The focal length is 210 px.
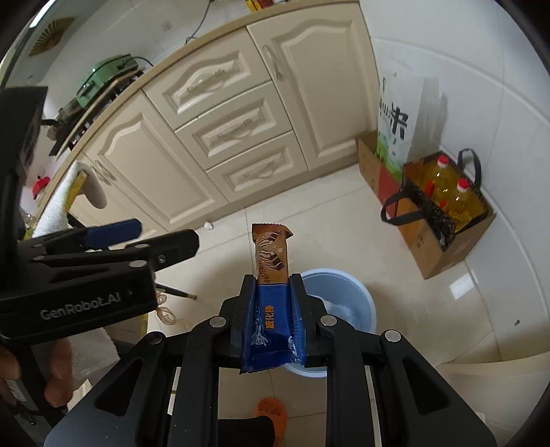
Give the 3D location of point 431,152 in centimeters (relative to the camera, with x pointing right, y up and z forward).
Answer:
(47.9, 21.7, 46.0)

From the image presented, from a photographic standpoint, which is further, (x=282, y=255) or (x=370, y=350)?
(x=282, y=255)

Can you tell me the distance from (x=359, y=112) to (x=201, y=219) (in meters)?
0.874

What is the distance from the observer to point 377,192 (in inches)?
29.85

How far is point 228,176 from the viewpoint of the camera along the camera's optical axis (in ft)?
2.814

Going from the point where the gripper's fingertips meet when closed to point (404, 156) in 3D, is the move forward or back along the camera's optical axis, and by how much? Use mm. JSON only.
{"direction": "forward", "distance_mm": 365}

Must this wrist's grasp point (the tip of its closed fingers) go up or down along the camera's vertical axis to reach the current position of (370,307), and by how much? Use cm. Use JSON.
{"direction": "down", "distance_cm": 13.1}

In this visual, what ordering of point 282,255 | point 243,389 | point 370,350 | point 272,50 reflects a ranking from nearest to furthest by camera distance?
1. point 370,350
2. point 282,255
3. point 272,50
4. point 243,389

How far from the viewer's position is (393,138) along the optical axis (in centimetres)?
49.8

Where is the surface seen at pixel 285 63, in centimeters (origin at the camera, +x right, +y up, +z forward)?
(5.2, 51.9, 52.8)

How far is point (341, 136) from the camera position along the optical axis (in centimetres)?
77.7

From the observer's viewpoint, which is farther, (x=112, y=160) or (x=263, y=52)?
(x=112, y=160)

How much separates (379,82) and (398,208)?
504 mm

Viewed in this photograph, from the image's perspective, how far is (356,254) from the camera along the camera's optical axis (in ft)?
2.285

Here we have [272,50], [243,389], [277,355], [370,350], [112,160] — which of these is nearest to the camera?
[370,350]

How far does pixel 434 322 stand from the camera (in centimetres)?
45.1

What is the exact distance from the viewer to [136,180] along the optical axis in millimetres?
770

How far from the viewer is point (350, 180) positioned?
2.908 feet

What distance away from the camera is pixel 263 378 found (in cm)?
55.8

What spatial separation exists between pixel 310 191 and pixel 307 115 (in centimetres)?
35.4

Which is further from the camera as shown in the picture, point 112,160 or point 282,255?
point 112,160

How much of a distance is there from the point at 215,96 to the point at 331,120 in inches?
17.16

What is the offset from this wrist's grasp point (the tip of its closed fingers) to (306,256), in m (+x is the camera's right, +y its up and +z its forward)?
(0.135, -0.077, 0.639)

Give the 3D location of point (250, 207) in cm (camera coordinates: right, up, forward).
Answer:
(-9.3, 9.1, 102.3)

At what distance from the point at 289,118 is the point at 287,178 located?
282 mm

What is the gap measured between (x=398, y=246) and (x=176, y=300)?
95.4 centimetres

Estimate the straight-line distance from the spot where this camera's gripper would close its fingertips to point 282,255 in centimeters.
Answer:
2.3
